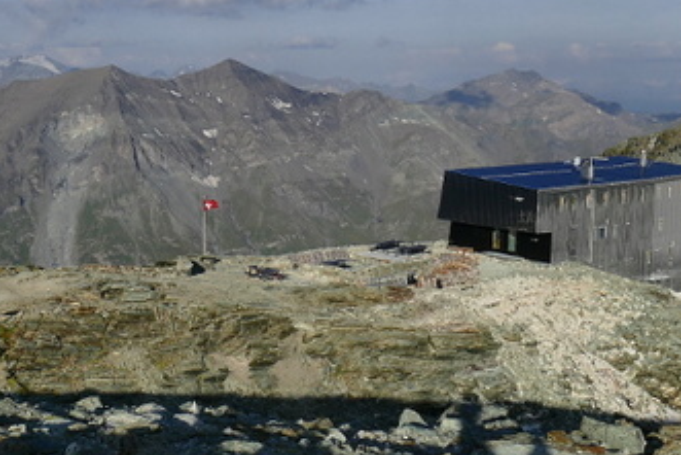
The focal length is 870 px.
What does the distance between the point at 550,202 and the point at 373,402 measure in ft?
60.0

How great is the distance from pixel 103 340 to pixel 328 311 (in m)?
9.79

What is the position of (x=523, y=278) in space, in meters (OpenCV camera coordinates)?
(7.95, 2.27, 42.72)

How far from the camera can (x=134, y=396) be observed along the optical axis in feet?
106

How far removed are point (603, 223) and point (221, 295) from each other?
2147cm

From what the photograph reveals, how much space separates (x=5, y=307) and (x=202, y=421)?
16.0 m

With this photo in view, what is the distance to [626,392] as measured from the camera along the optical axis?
34.2 meters

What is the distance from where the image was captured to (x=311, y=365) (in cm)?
3534

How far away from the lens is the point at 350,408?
109ft

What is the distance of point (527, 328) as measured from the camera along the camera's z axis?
124 ft

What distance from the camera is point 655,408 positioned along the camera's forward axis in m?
33.8

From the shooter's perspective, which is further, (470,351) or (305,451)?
(470,351)

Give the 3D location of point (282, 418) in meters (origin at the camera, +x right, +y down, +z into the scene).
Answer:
(-2.11, 6.56, 30.77)

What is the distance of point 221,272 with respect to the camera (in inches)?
1814

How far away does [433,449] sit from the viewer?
22.9m

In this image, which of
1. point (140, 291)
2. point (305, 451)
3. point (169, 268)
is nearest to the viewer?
point (305, 451)

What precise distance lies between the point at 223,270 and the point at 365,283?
8044mm

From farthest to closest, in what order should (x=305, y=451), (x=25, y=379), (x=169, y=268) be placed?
(x=169, y=268), (x=25, y=379), (x=305, y=451)

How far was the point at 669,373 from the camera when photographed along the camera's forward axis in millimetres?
35321

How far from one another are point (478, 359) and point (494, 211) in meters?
15.7

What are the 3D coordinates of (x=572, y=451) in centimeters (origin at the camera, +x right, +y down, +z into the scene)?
(535, 535, 2321)

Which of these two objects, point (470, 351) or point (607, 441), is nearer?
point (607, 441)

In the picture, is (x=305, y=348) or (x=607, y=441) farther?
(x=305, y=348)
